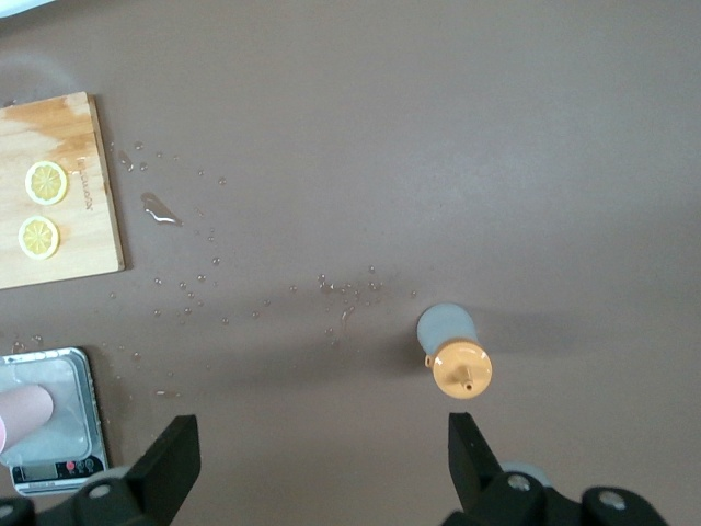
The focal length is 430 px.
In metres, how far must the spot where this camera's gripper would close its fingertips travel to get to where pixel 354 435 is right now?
0.437

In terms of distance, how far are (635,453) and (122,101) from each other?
80.5 centimetres

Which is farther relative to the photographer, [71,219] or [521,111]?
[71,219]

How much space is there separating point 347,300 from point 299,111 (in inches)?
9.83

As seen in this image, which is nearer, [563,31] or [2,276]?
[563,31]

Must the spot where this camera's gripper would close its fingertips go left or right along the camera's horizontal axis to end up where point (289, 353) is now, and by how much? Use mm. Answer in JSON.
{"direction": "left", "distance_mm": 74}

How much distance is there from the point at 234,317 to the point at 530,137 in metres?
0.440

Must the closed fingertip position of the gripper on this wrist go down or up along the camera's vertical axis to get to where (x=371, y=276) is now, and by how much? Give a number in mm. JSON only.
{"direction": "up", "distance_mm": 44}

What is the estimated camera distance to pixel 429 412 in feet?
1.811

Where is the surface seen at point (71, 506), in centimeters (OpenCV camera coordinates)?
(-6.6, 5.7, 9.9)

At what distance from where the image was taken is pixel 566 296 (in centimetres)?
52.0

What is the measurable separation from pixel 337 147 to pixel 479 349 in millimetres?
302

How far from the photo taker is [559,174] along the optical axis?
1.667ft

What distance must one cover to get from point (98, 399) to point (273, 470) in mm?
272

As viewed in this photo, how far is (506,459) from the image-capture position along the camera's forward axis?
21.48 inches

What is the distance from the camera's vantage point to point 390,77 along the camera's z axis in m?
0.520

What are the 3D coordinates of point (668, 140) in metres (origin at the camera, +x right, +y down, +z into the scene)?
(0.369, -0.145, 0.491)

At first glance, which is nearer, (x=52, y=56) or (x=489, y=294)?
(x=489, y=294)

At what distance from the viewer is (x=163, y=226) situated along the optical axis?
1.874ft

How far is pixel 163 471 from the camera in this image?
0.120 meters

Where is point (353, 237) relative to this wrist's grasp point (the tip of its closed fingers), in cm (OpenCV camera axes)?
(1.1, -9.5, 38.0)

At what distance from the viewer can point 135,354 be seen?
0.592 meters

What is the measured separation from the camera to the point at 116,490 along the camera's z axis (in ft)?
0.338

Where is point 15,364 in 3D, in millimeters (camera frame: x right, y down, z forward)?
(-458, 135, 571)

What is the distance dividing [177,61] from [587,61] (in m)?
0.508
